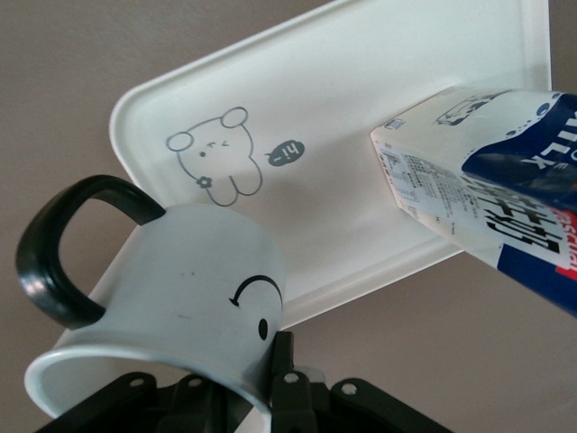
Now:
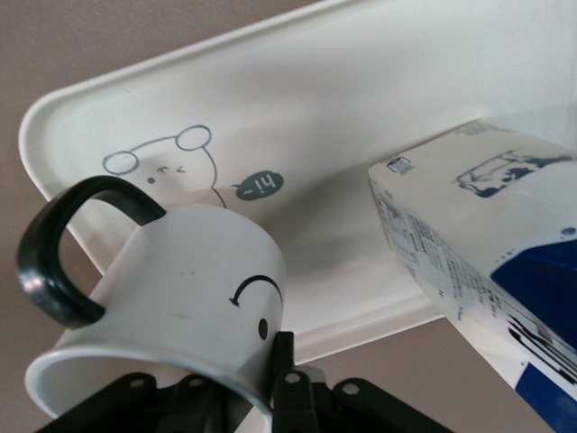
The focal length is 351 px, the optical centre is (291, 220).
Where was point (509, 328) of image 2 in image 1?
[487, 222]
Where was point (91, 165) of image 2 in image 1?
[158, 145]
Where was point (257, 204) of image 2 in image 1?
[285, 168]
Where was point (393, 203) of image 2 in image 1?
[392, 151]
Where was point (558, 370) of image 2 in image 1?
[521, 238]
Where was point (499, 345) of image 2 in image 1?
[483, 240]
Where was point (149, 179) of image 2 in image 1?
[201, 153]
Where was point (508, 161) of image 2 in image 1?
[470, 101]
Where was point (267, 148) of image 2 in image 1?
[290, 121]
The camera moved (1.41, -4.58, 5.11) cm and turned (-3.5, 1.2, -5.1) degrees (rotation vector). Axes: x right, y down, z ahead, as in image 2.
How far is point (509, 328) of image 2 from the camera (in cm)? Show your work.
Match in image 1: (487, 222)
Lens distortion: small
With the camera's turn undone = (487, 222) rotated by (3.5, -1.2, 5.1) degrees = (477, 218)
Shift in y = 218 - 328 = -110 px
Pixels from centre = 218 - 220 = -2 px
Depth = (focal length * move down - pixels from centre * move ahead) / shift = (351 * (-4.58) - (-2) * 5.11) / (-110) = (-1607.58 - (-10.22)) / (-110) = -1597.36 / (-110) = 14.5 cm
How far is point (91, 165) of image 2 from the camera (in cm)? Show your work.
Match in image 1: (158, 145)
Lens distortion: small
With the camera's turn undone = (158, 145) rotated by (3.5, -1.2, 5.1) degrees = (156, 109)
Shift in x = 156 - 91 = 65 px
Pixels from centre = 156 - 291 = -135 px
Depth = (focal length * move right - pixels from centre * move ahead) / shift = (351 * 1.41 - (-135) * 5.11) / 65 = (494.91 - (-689.85)) / 65 = 1184.76 / 65 = 18.2 cm
